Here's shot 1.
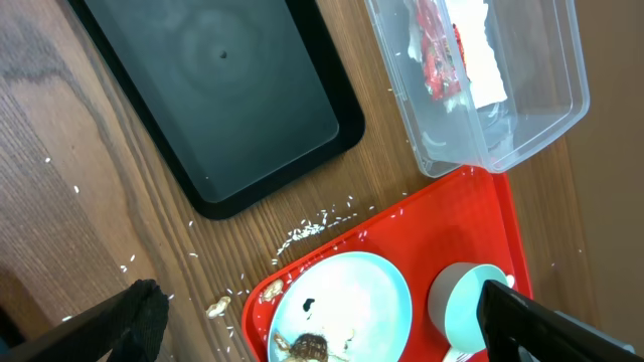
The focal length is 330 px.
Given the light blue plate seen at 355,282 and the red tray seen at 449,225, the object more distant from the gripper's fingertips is the red tray.
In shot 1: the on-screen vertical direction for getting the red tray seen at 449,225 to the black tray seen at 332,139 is up
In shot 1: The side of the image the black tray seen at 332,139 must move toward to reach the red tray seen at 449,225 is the right.
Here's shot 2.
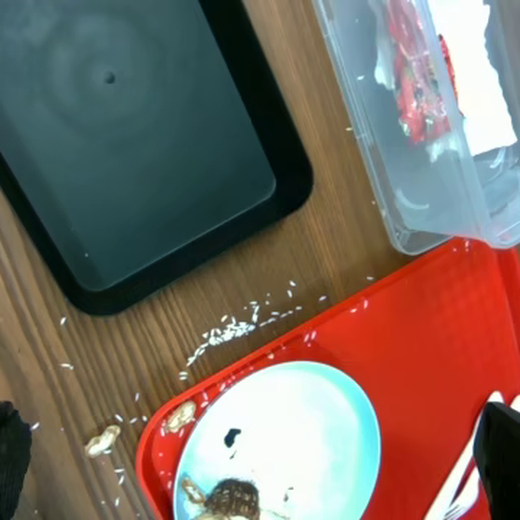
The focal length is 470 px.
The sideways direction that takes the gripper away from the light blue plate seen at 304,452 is left.
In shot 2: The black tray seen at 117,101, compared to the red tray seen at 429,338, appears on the left side in the image.
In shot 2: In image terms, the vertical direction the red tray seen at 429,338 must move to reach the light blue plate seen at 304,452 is down.
